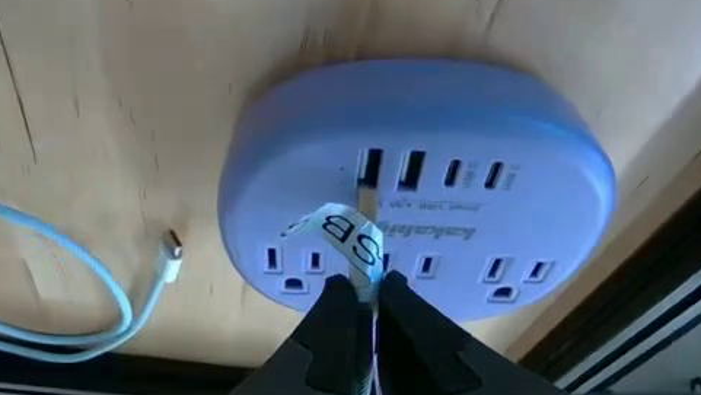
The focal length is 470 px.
Which object lies further away from the lens, the spot at pixel (612, 239) or the white tag @ (359, 252)? Answer in JSON.
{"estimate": "spot at pixel (612, 239)"}
The plug @ (367, 171) and the spot at pixel (66, 126): how much farther off is the second one in mm? Answer in JSON.
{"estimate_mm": 22}
Checking: how far is the lavender oval power hub @ (528, 145) from my camera right now in mm? Answer in JSON.
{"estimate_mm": 112}
camera to the spot at pixel (388, 200) distance pls
(Unit: mm) Answer in JSON.
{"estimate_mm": 119}
The spot at pixel (245, 233) — depth in mm? Answer in JSON.
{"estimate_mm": 125}
Guess how far the spot at pixel (478, 225) is from the lens. (Unit: mm) Answer in JSON.
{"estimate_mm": 126}
Tell me by how much the spot at pixel (254, 330) is farther from the camera than the spot at pixel (624, 178). (Unit: mm) Answer in JSON.
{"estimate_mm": 58}
